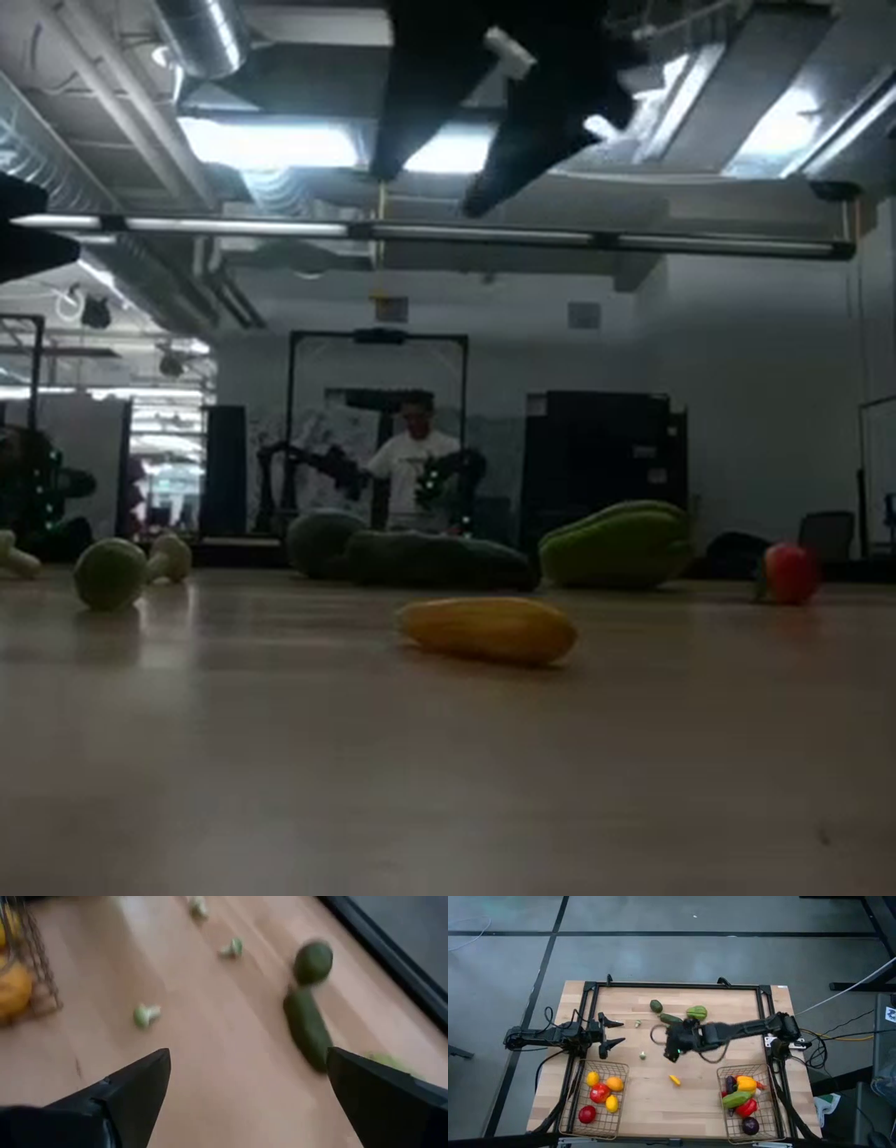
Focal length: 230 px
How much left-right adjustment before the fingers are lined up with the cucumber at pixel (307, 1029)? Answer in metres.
0.105 to the right
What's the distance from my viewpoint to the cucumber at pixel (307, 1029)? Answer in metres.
0.312
